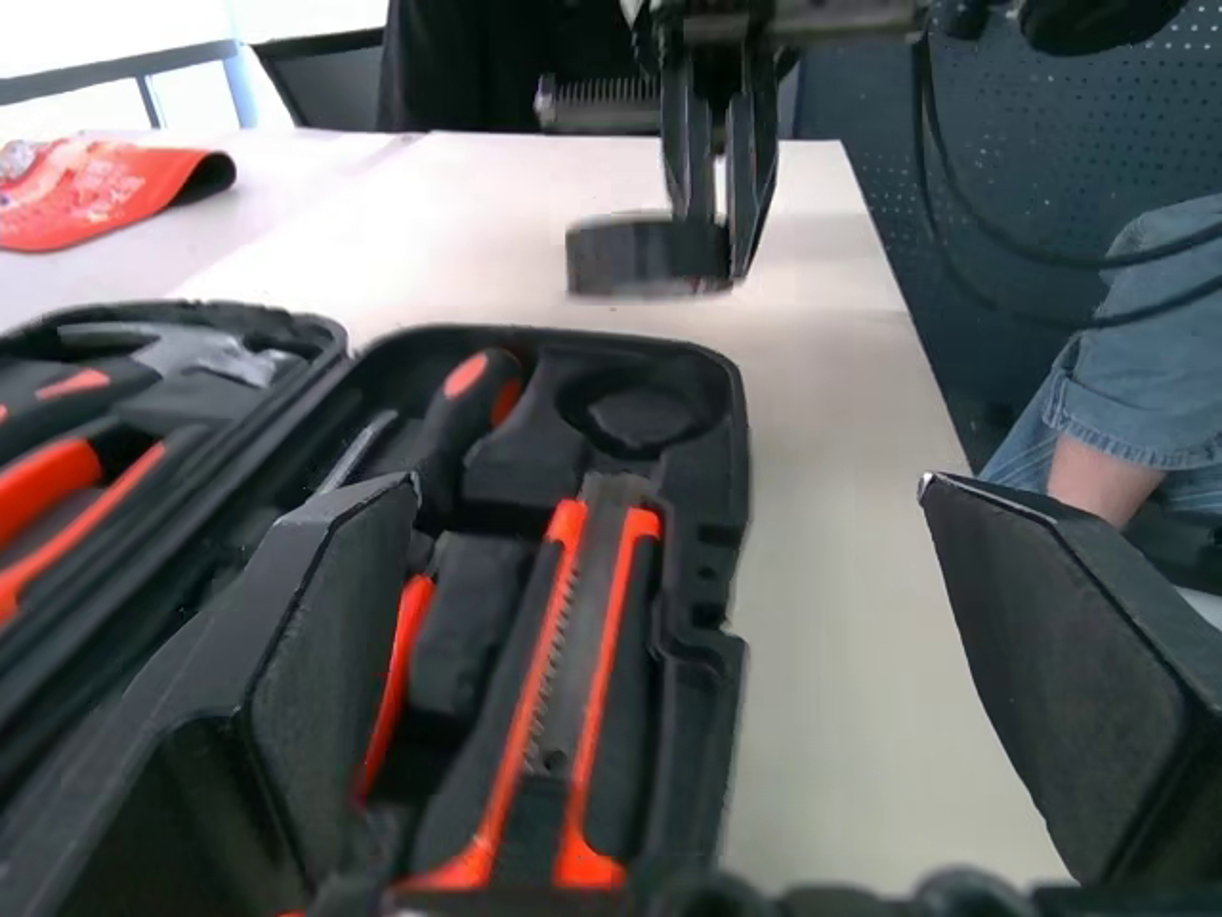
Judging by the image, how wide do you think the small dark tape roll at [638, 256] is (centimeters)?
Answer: That'd be about 2.2 cm.
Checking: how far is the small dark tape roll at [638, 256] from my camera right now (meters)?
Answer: Roughly 0.222 m.
